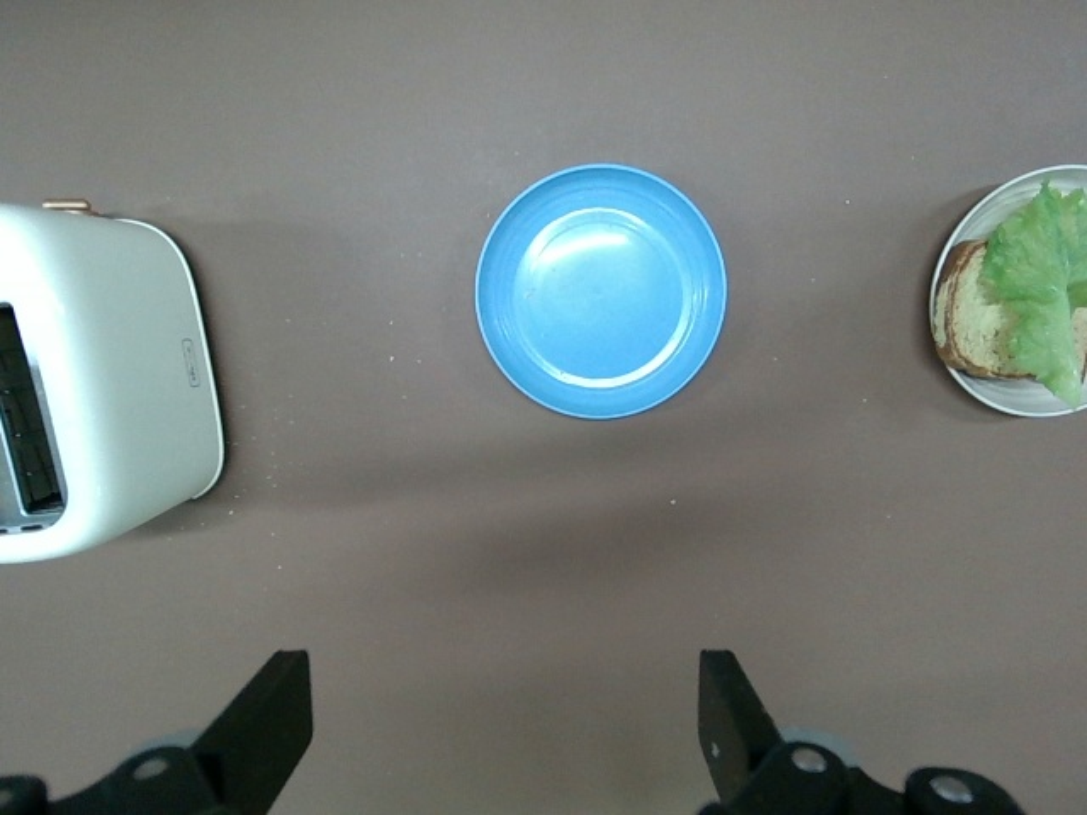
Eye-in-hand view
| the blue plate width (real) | 8 in |
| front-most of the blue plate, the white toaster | The white toaster |
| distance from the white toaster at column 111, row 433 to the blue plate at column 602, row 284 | 14 in |
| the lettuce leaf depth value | 19 in |
